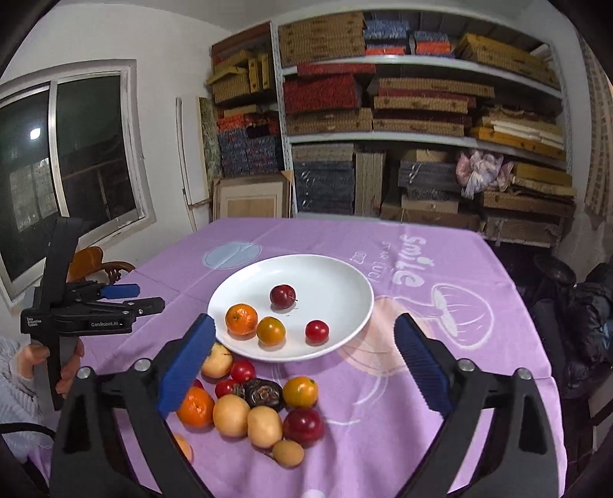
Along the camera's viewing axis, the point at (143, 424) is 40 millimetres out.
Along the camera's viewing axis, the point at (138, 131) is 1066 millimetres out.
Along the camera's viewing axis, the point at (323, 349) is 277 millimetres out.
Along the camera's viewing axis, the point at (456, 165) is 1047 millimetres out.
